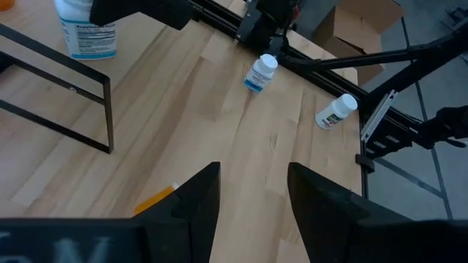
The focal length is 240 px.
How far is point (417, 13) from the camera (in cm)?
386.1
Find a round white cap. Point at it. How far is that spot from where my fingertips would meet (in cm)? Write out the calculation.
Where the fingertips would meet: pixel (257, 175), depth ≈ 11.0 cm
Round white cap: pixel (268, 63), depth ≈ 50.1 cm
Forward = object depth - fingertip depth = 50.1 - 11.0 = 39.1 cm
Right of the fingertips ≈ 6.0 cm
Down from the fingertips ≈ -16.9 cm
Straight-line distance = √(forward² + right² + down²) = √(39.1² + 6.0² + (-16.9)²) = 43.0 cm
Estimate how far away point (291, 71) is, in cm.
66.0
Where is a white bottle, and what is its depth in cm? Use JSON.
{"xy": [90, 39], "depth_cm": 24.5}
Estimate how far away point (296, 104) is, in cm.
60.6
